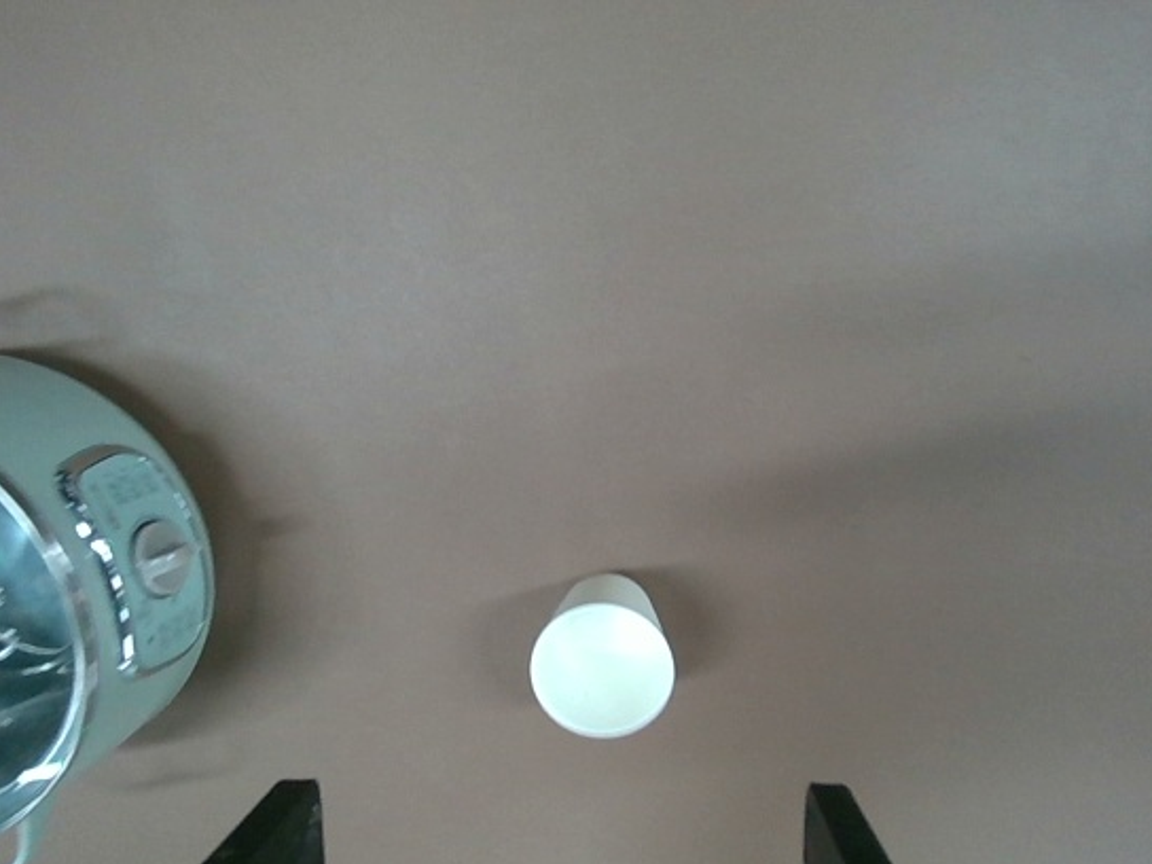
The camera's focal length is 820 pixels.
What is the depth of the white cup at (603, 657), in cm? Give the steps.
Physical span ≈ 7.6 cm
Opposite edges: (531, 686), (664, 634)
Span in pixels = √((664 − 531)² + (686 − 634)²) = 143 px
Distance from the camera = focal length × physical span / span in pixels = 820 × 7.6 / 143 = 43.6 cm
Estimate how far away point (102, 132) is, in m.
0.45
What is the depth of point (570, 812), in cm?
55.8
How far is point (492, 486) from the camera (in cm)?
50.0
